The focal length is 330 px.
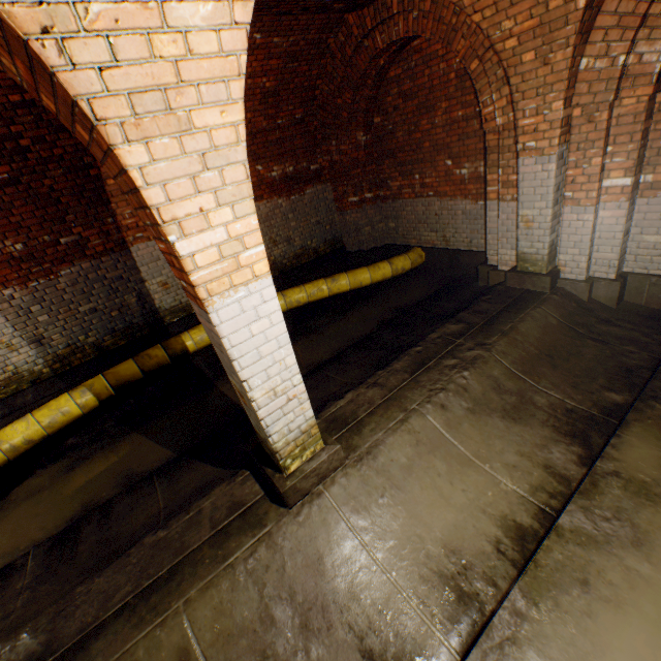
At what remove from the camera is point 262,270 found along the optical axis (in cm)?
214

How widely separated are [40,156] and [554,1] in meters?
6.50

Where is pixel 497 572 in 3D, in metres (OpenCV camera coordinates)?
(1.19, 1.72, 2.35)

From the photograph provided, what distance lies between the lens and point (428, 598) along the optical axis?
2.30 metres

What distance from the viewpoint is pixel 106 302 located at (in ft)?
19.4

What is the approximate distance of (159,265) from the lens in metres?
6.27

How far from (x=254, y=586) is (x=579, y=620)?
2.18 metres

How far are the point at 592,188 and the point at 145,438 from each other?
22.4ft

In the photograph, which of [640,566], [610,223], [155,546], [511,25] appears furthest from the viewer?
[610,223]

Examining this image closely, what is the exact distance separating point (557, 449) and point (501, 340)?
1.42 m

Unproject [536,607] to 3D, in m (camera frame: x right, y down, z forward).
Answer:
(1.40, 1.88, 2.24)

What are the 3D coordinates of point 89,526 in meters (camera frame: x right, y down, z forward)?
(-2.57, 2.08, 3.52)

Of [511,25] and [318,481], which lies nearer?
[318,481]

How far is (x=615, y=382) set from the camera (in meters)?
3.54

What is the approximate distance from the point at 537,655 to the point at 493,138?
5.70 meters

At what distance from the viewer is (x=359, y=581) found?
2.44 m

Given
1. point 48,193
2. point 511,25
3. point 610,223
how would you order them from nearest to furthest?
point 511,25
point 610,223
point 48,193

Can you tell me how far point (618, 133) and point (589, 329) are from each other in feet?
7.56

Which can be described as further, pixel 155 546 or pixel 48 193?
pixel 48 193

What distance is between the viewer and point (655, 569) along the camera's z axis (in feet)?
7.43

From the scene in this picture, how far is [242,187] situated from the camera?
189cm

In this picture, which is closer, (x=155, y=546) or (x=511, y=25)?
(x=155, y=546)

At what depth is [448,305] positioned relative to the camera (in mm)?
5719
